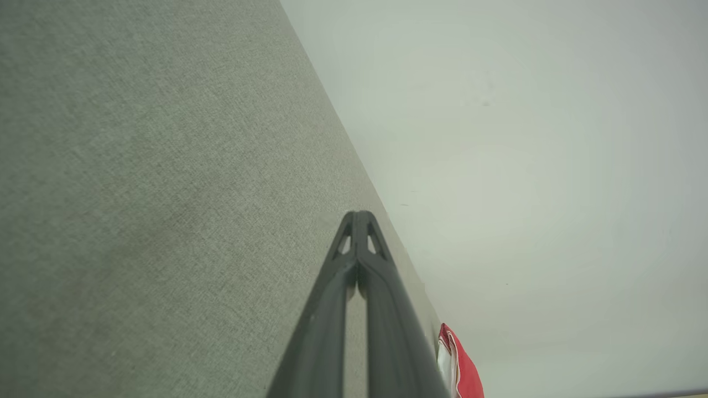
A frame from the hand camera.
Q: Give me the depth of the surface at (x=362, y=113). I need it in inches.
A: About 22.7 in from the camera.
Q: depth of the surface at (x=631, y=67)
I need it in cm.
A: 43.1 cm or so.
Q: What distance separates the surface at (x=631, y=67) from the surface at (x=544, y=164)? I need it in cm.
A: About 21.6 cm apart.
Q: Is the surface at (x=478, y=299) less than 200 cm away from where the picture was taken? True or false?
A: true
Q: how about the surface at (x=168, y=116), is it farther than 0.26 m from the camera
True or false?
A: false
